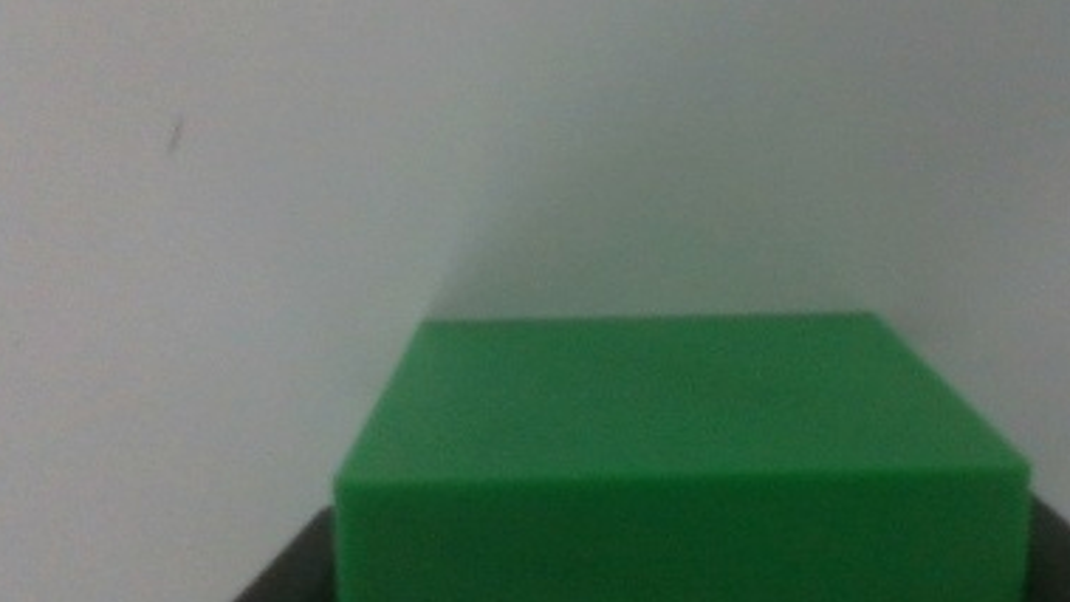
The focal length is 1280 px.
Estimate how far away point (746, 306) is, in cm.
14.2
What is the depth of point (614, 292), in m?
0.140
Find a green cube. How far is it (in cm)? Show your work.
Pixel: (684, 512)
Edge pixels: (340, 548), (1023, 548)
Size in the image = 1023 − 340 = 683 px
Actual size ≈ 5.2 cm
Distance = focal length × actual size / size in the image = 1280 × 5.2 / 683 = 9.7 cm
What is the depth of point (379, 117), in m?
0.134
